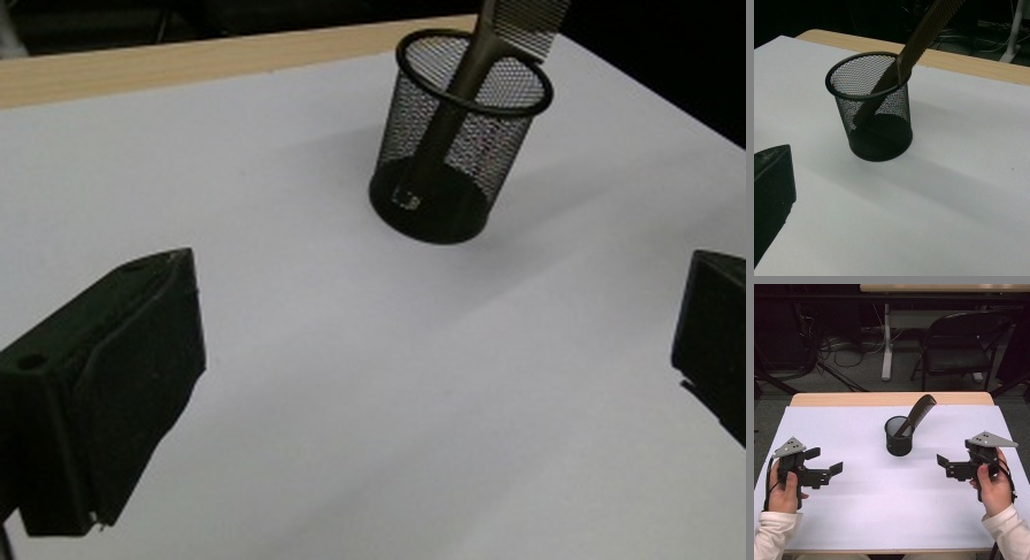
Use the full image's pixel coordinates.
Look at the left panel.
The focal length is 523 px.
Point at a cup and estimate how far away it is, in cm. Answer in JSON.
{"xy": [449, 138], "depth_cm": 27.6}
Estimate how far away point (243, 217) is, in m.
0.307
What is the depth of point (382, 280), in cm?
29.9
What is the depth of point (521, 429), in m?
0.255
